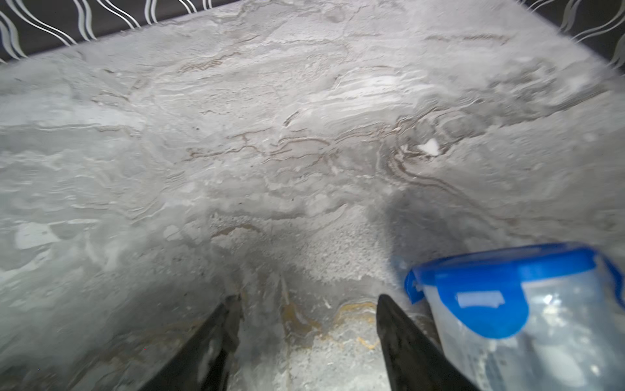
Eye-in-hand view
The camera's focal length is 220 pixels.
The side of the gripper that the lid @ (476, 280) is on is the right.
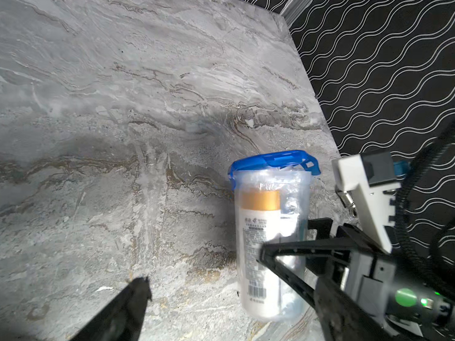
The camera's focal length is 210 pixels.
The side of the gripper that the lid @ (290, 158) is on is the right.
